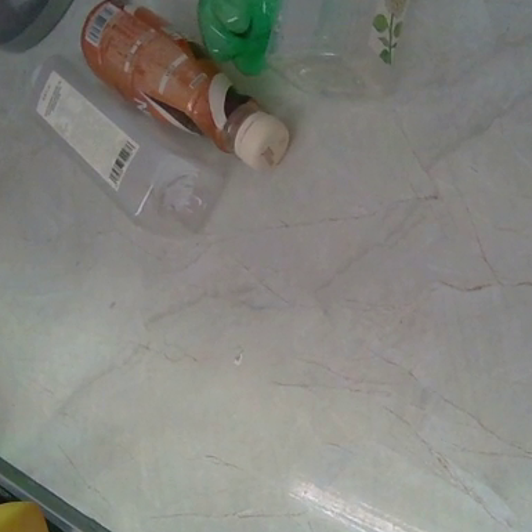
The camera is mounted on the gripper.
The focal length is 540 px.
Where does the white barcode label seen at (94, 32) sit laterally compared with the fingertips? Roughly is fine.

Roughly 13 cm left.

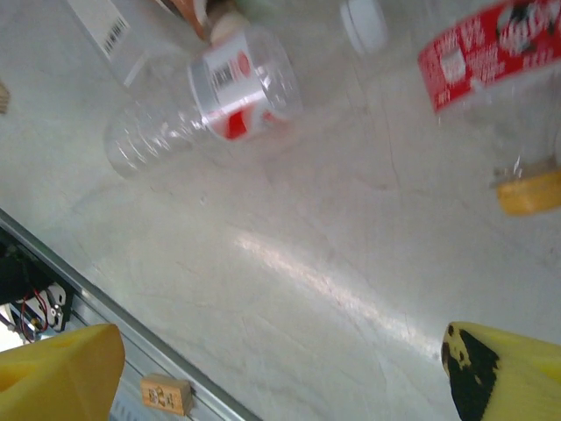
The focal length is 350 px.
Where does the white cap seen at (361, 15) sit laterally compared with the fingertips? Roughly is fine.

Roughly 4 cm right.

